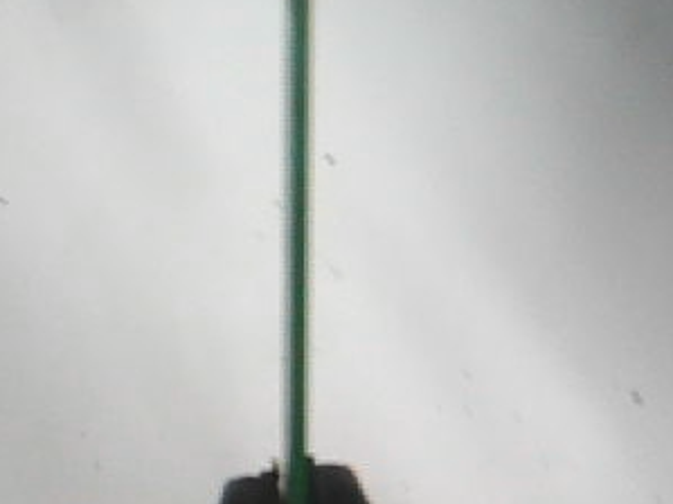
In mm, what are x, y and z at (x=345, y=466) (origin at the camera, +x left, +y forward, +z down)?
(-2, 244, 47)

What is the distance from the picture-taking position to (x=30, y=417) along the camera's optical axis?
0.28 meters

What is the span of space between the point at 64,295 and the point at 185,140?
0.167ft

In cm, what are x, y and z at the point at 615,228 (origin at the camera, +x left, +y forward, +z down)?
(-5.9, 24.0, -0.5)

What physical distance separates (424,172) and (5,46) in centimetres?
13.3

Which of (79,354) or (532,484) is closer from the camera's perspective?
(532,484)

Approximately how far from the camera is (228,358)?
0.860 feet

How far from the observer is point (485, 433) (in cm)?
23.7

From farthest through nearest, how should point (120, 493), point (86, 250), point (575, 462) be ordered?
point (86, 250) > point (120, 493) > point (575, 462)

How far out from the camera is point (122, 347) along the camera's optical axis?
10.73 inches

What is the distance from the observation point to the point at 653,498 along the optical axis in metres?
0.22

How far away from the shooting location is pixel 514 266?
24.5 centimetres

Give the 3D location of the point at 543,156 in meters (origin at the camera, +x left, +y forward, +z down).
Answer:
(-0.046, 0.250, -0.021)

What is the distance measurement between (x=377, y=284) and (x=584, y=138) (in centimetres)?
5.6

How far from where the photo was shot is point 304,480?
0.355 feet

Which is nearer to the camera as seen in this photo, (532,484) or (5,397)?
(532,484)

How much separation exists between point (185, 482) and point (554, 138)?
0.12 meters

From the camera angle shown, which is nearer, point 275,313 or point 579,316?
point 579,316

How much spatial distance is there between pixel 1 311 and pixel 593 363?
15.1 centimetres

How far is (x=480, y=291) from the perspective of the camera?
24.6 centimetres

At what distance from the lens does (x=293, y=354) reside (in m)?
0.25

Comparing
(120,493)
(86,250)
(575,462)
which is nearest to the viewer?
(575,462)

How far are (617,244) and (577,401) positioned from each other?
0.04 metres
